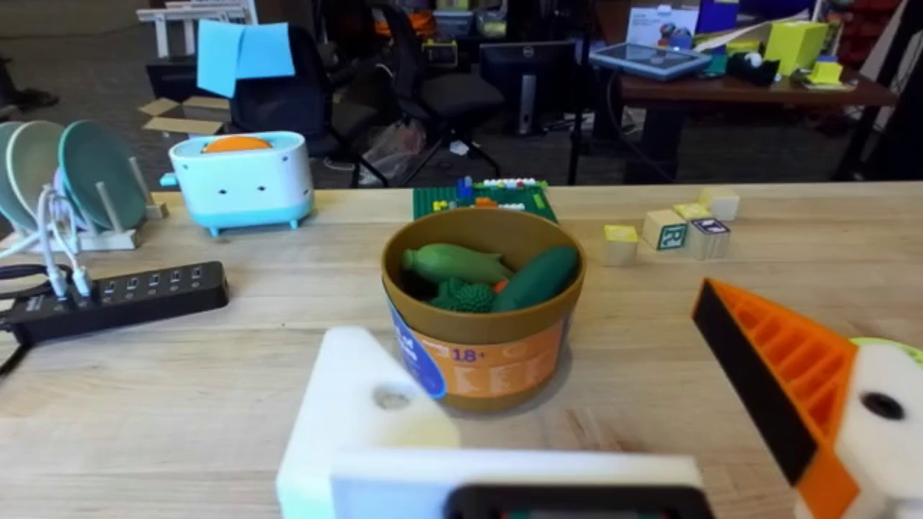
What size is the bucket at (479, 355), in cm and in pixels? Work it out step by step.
Actual span ≈ 15.6 cm
Opposite edges: (483, 208), (483, 410)
Span in the image = 410 - 208 = 202 px
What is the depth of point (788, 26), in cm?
136.4
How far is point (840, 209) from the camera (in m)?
0.604
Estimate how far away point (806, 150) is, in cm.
261.6
